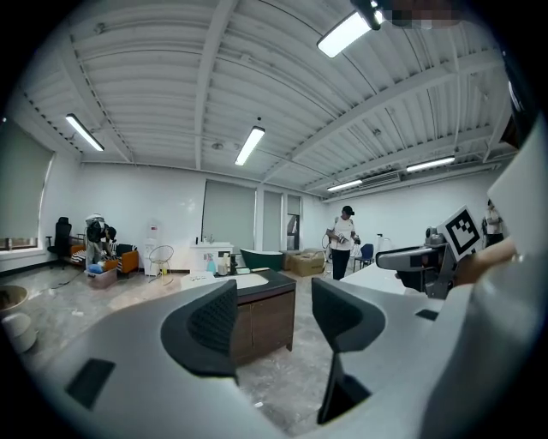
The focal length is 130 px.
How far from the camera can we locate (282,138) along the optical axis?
2.178 m

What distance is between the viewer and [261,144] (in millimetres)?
2364

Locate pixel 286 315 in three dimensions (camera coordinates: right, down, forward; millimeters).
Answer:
(98, 773, 880)

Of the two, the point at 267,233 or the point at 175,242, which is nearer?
the point at 175,242

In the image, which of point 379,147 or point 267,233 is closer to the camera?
point 379,147

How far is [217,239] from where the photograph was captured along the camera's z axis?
3332 mm

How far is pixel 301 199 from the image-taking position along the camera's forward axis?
4790 mm

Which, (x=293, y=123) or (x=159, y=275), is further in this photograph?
(x=159, y=275)

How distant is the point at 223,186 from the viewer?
3.552 metres

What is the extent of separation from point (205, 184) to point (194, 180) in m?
0.299

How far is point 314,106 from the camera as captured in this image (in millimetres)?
1429

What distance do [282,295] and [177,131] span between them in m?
2.922

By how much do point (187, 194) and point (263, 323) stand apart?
3.355 metres

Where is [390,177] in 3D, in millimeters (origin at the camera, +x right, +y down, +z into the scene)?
(3282, -1171, 2801)

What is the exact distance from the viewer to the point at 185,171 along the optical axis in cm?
291.9

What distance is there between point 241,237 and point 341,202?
3.945m

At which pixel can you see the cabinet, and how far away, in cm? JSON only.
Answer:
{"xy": [265, 316], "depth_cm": 78.9}

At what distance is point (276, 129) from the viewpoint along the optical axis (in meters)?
1.941
